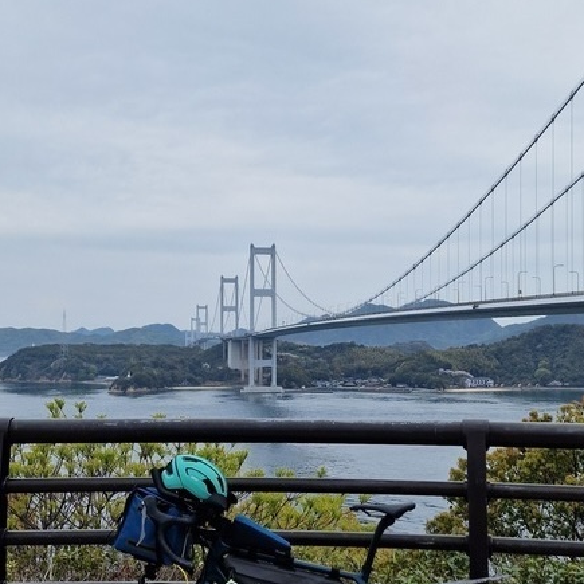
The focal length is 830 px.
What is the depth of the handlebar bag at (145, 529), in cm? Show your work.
Opposite edges: (113, 541), (192, 541)
Real size ≈ 21.9 cm
Size in pixels = 192 - 113 = 79 px
Depth = focal length * real size / size in pixels = 830 * 21.9 / 79 = 230.1 cm
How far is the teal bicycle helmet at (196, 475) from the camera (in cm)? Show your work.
Opposite edges: (157, 470), (228, 493)
Real size ≈ 20.7 cm
Size in pixels = sqrt((228 - 157)^2 + (493 - 470)^2) = 75 px
Depth = focal length * real size / size in pixels = 830 * 20.7 / 75 = 229.1 cm
